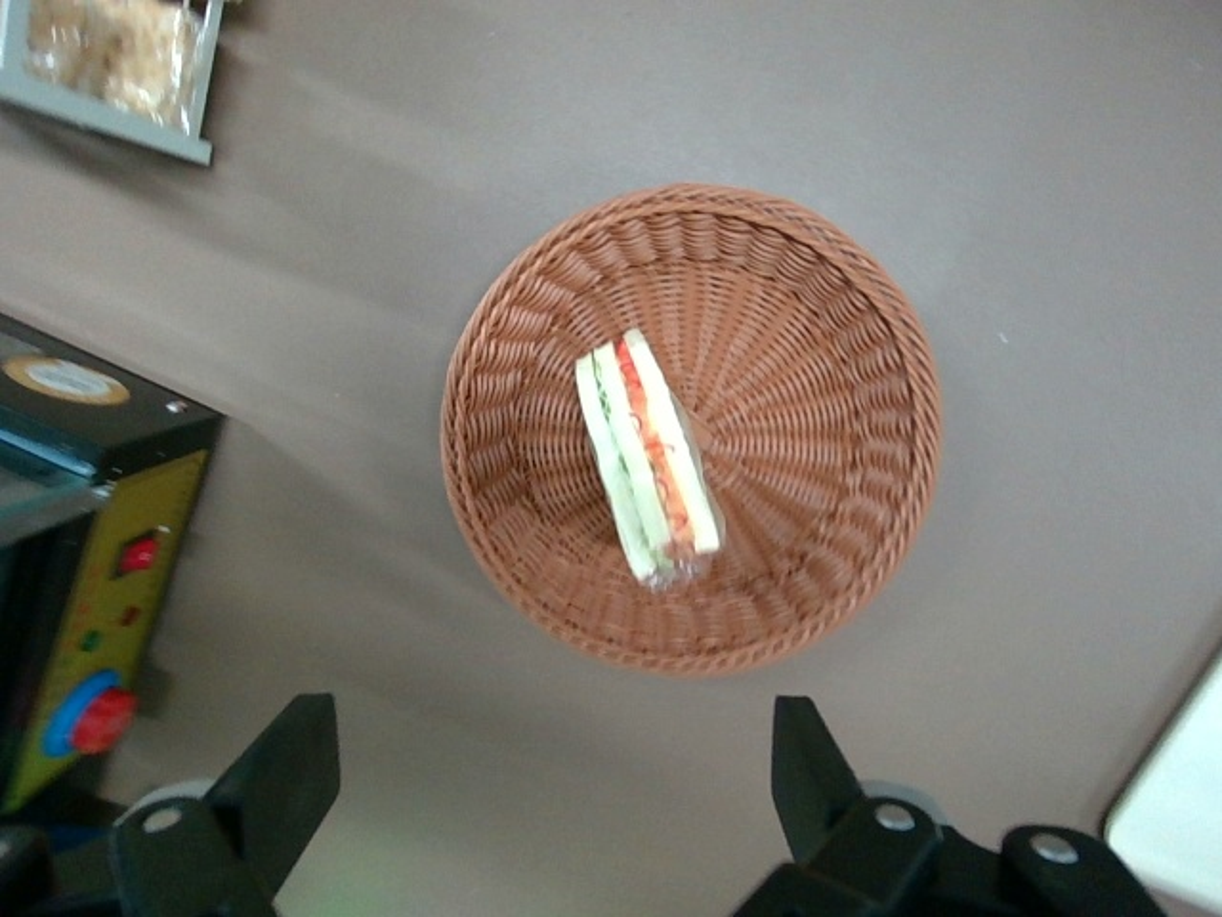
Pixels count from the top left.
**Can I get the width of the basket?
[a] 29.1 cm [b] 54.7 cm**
a

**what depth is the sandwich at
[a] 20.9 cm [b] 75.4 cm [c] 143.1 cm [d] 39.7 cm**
d

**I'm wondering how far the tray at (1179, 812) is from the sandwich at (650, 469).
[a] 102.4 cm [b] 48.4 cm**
b

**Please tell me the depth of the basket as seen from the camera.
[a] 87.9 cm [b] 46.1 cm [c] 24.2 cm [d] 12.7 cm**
b

